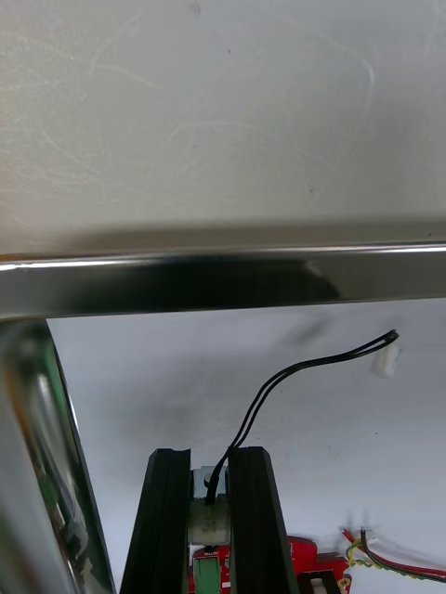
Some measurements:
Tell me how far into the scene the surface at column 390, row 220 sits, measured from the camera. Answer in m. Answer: It's 0.098 m away.
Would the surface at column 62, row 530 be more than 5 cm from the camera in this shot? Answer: Yes.
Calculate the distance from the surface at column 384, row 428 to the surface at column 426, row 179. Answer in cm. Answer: The distance is about 8.7 cm.
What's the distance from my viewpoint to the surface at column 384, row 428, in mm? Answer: Estimated at 131 mm.
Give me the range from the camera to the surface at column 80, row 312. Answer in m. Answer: 0.068 m.
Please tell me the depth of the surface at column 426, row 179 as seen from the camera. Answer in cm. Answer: Estimated at 9.4 cm.
